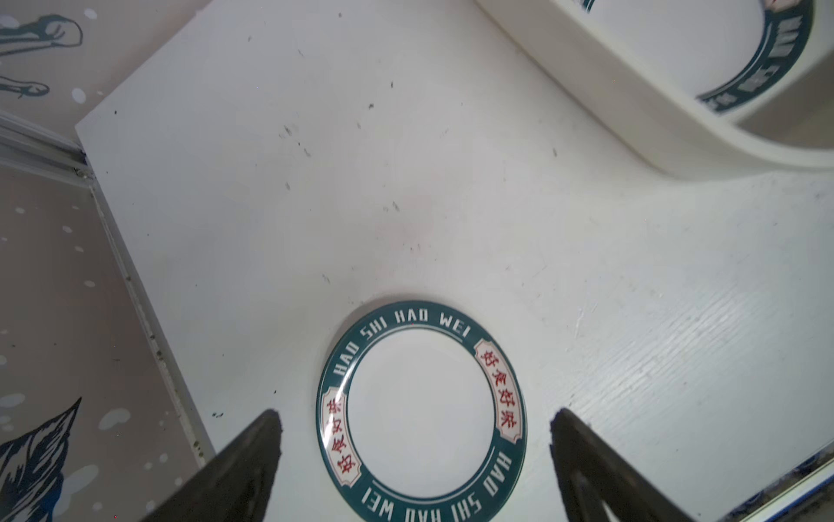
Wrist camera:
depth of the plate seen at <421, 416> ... 26cm
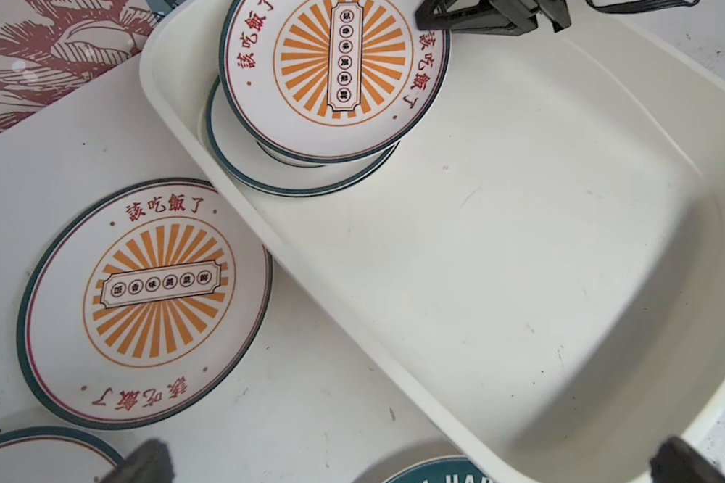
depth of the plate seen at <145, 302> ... 37cm
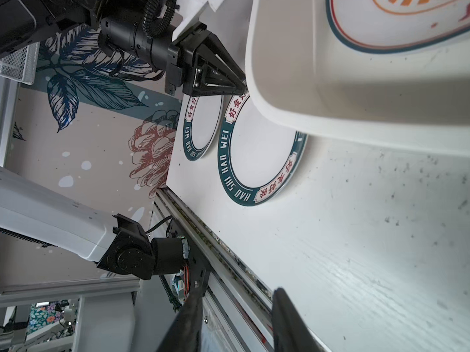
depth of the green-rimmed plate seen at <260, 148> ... 30cm
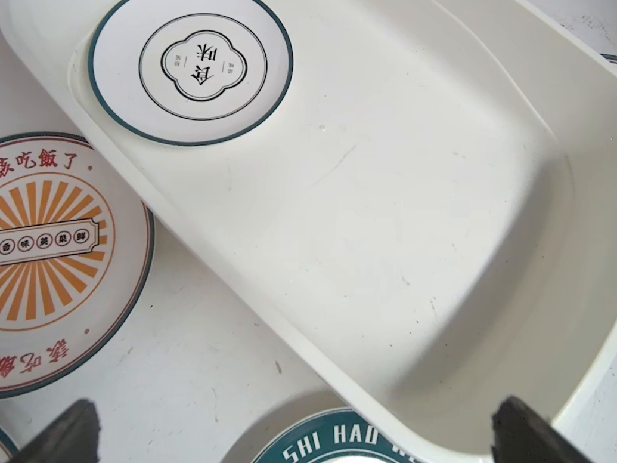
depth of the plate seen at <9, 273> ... 29cm
